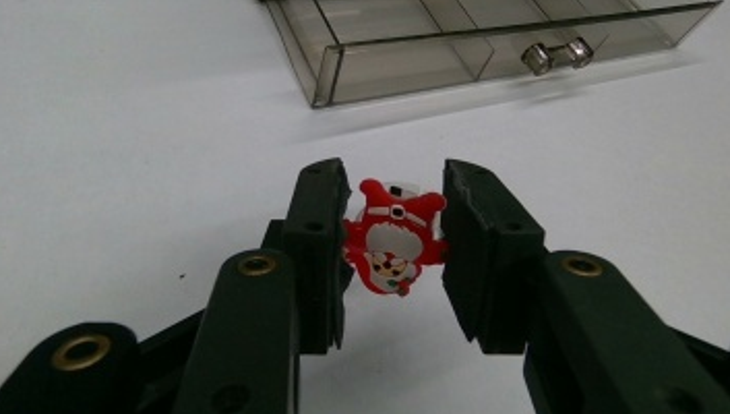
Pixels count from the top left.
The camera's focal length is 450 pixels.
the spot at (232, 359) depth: 5.4 cm
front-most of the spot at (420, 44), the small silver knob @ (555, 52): The spot at (420, 44)
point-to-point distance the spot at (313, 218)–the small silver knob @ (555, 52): 16.7 cm
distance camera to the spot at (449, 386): 12.7 cm
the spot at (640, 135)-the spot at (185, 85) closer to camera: The spot at (185, 85)
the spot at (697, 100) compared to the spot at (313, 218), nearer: The spot at (313, 218)
